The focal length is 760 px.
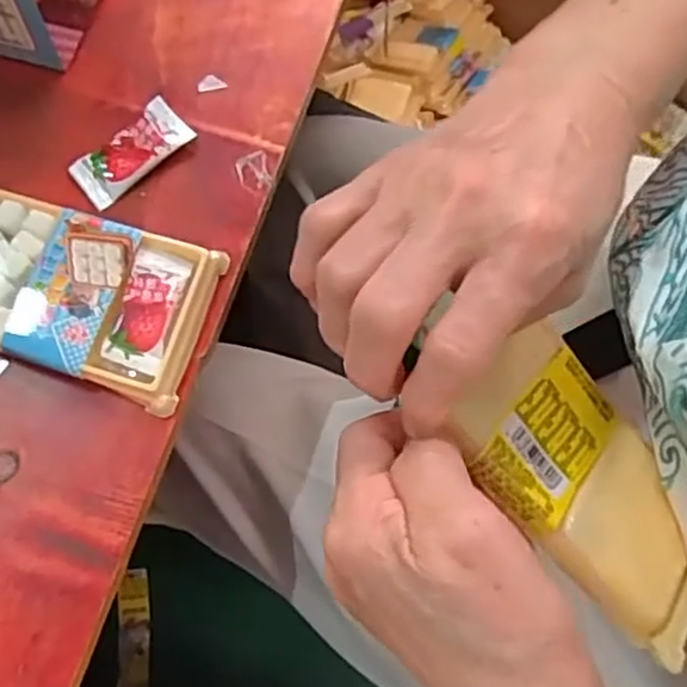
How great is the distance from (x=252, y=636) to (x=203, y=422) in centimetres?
61.5

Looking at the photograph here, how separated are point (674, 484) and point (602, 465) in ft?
0.09

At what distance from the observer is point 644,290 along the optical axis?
11.38 inches

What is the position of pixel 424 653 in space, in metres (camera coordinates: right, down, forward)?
(0.023, 0.091, 0.222)

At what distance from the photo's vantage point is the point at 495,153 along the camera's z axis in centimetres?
24.1

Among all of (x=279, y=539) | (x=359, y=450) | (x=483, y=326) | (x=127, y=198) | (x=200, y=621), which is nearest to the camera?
(x=483, y=326)

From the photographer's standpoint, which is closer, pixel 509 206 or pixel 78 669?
pixel 509 206

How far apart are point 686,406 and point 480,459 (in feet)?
0.22

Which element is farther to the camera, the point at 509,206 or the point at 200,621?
the point at 200,621

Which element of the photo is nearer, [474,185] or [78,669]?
[474,185]

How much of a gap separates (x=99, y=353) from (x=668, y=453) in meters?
0.23

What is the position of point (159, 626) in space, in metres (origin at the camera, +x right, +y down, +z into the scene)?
(-0.234, 0.361, 0.937)

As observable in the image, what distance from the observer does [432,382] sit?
23.4 centimetres

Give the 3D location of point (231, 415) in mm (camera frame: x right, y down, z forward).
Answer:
(-66, 43, 446)

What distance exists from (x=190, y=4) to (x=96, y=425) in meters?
0.23

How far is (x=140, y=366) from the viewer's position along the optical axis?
314 millimetres

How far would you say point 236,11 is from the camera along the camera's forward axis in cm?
39.5

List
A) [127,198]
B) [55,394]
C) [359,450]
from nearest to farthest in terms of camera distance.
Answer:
[359,450]
[55,394]
[127,198]

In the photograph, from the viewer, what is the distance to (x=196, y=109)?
0.38m

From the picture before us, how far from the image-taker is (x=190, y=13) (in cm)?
39.4

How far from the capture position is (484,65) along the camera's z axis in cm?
91.8

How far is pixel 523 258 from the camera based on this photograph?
0.22 m

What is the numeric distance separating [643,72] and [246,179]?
0.17 m
